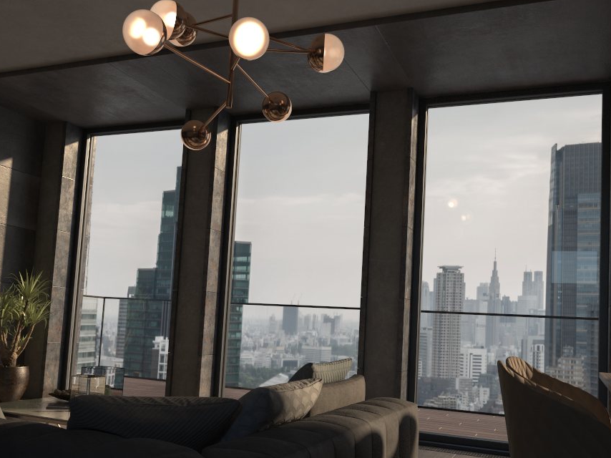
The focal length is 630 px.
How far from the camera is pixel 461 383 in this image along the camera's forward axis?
5214mm

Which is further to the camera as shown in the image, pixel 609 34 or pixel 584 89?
pixel 584 89

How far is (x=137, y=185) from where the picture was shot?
22.4ft

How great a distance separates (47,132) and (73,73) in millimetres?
1753

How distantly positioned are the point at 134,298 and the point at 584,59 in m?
4.72

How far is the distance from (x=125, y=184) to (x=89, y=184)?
51cm

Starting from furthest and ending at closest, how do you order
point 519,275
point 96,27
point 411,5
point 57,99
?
1. point 57,99
2. point 519,275
3. point 96,27
4. point 411,5

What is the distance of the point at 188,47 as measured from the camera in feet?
16.5

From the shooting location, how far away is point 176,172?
6667 millimetres

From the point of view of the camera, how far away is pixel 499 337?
5.16 m

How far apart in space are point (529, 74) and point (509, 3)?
44.9 inches

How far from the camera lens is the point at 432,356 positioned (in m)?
5.35

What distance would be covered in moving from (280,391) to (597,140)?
4.06 metres

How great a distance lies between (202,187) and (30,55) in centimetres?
186

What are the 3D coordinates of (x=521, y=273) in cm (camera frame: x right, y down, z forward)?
(177, 36, 518)

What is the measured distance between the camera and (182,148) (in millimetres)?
6681

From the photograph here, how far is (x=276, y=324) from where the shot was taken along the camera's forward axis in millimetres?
5948

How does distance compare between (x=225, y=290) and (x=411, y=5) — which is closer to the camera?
(x=411, y=5)

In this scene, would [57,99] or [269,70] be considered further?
[57,99]

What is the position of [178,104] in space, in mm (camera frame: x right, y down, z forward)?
(-1237, -1210, 6229)

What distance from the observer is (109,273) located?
22.3 ft

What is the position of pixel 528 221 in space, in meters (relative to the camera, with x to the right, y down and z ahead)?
(1.83, -0.06, 5.23)

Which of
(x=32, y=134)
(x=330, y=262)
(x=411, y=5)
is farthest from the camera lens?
(x=32, y=134)
